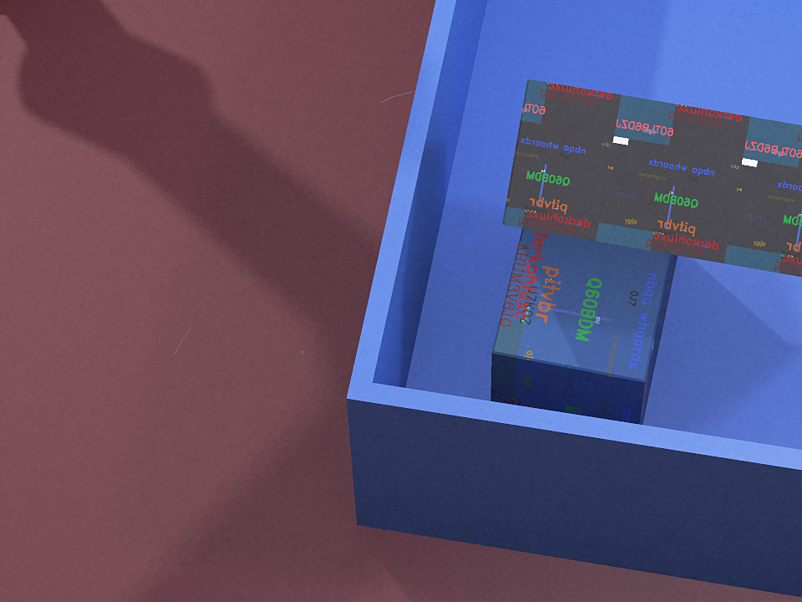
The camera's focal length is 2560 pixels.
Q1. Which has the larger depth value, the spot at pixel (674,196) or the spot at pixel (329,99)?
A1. The spot at pixel (329,99)

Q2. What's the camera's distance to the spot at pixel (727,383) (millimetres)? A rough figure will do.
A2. Approx. 1174 mm

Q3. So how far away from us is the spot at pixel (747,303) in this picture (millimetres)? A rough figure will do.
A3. Approx. 1195 mm

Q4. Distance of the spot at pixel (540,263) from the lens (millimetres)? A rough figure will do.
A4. Approx. 1115 mm

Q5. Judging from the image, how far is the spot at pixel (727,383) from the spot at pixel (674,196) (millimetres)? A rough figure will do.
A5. Approx. 151 mm

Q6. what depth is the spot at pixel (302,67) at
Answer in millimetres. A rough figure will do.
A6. Approx. 1271 mm

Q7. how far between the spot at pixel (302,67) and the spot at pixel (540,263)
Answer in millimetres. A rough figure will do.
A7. Approx. 216 mm

